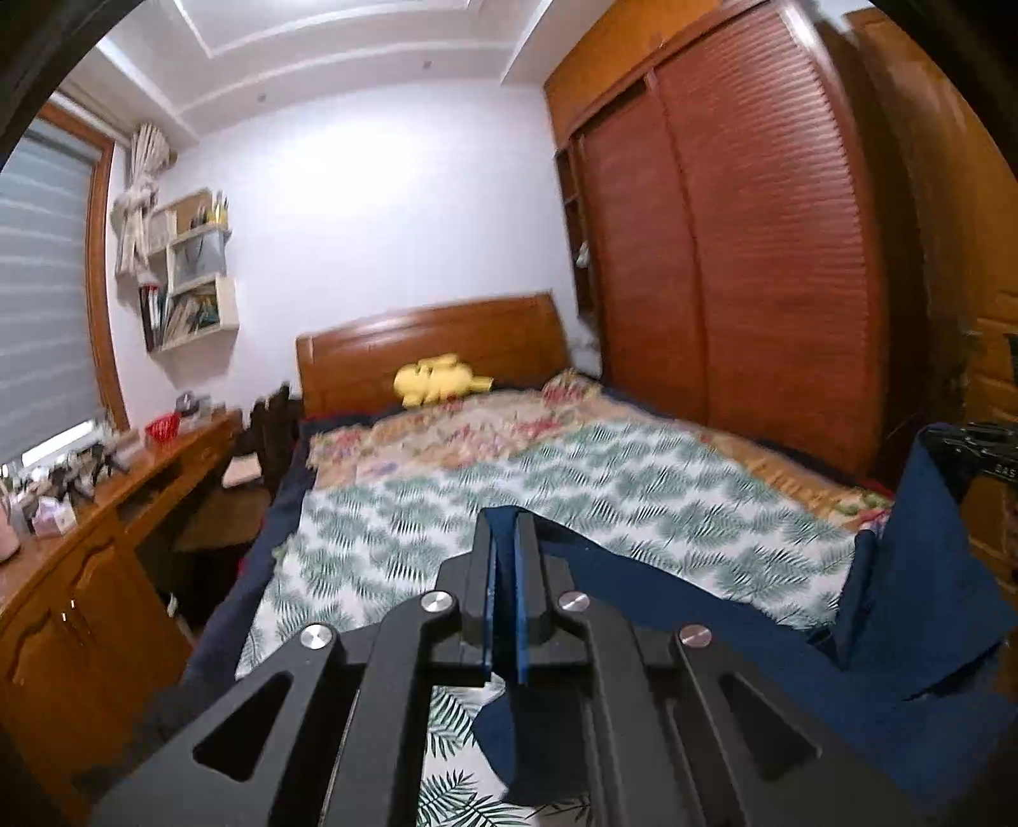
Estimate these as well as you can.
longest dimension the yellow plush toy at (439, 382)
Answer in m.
About 0.402 meters

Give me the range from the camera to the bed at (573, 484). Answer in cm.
About 101.5 centimeters

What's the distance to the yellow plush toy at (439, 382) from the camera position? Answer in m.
About 1.830 meters

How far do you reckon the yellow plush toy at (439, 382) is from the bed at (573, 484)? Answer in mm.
About 1014 millimeters

